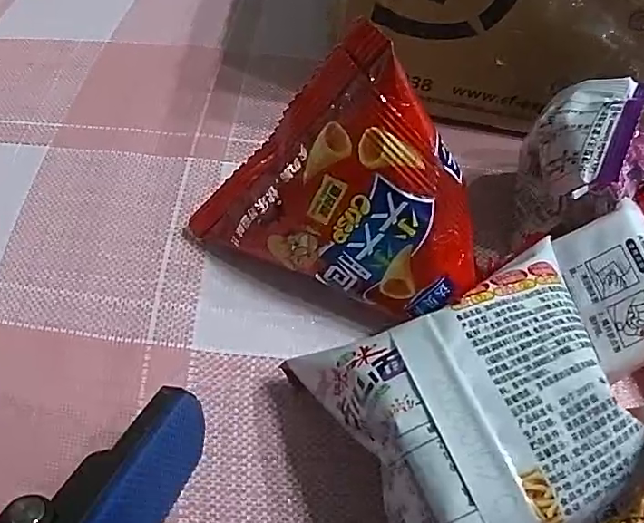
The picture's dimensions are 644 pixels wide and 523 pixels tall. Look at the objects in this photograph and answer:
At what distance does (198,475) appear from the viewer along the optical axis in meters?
0.166

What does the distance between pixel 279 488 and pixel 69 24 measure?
0.967 ft

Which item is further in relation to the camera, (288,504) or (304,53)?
(304,53)

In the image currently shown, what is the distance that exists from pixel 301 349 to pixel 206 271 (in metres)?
0.048

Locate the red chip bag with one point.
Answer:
[352,199]

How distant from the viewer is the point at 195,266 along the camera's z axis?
8.43 inches

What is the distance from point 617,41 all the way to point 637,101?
6.6 cm

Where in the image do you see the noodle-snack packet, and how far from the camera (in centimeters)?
(506, 435), 12.2 centimeters

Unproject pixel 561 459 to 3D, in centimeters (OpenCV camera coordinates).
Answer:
(5.4, 4.7, 11.7)

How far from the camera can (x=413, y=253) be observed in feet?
0.575

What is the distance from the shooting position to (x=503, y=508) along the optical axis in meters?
0.115

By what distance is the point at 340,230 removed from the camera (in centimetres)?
18.1

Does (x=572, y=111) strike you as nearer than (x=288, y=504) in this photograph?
No

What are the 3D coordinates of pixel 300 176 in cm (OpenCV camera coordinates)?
(-0.7, -2.8, 18.2)

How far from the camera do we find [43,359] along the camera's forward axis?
0.597ft

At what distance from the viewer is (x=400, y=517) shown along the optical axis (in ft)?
0.429

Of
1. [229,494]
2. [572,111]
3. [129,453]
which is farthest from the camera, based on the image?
[572,111]

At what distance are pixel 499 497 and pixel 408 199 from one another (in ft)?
0.305

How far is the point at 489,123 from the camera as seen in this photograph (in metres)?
0.280
